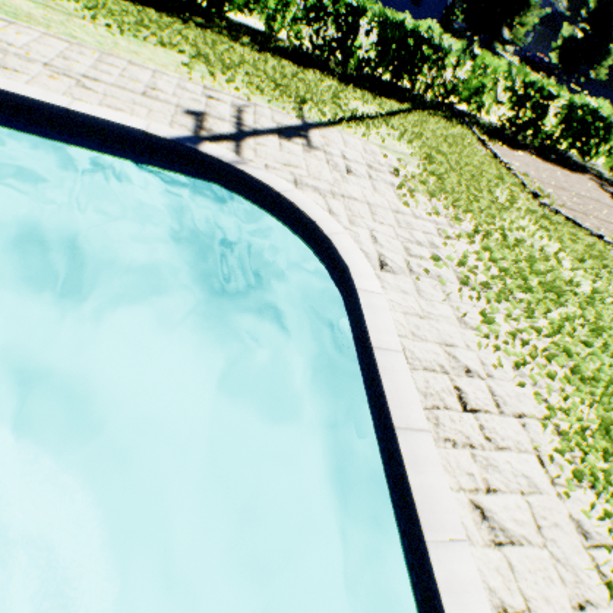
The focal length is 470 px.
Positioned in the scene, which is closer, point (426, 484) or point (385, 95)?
point (426, 484)

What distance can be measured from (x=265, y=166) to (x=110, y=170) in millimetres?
1940

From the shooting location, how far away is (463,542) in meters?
2.89

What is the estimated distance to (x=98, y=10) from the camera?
9093 millimetres

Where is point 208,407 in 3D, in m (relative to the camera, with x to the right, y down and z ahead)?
(-1.34, 1.42, 6.78)

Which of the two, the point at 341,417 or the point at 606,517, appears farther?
the point at 341,417

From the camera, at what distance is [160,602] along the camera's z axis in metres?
4.75

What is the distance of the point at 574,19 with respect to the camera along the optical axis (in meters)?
67.3

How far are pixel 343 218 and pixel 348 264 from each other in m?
1.10

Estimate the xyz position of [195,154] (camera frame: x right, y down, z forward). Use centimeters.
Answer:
(-137, -192, 607)

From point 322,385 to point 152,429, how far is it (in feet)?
7.87

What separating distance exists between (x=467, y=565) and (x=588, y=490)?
156 centimetres

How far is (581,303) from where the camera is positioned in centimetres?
629

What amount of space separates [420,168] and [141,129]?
16.3 ft

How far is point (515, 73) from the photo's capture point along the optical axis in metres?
12.9

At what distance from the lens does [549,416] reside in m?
4.11

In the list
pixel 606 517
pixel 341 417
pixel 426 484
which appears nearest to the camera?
pixel 426 484

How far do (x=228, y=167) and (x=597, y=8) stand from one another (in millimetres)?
57495

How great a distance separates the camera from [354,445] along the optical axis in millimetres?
4236

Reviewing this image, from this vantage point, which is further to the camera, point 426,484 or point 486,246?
point 486,246

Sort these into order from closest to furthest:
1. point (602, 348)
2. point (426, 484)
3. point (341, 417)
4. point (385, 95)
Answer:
point (426, 484) < point (341, 417) < point (602, 348) < point (385, 95)

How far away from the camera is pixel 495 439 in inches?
147

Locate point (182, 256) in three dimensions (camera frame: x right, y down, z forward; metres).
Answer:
(-1.77, -0.73, 7.05)
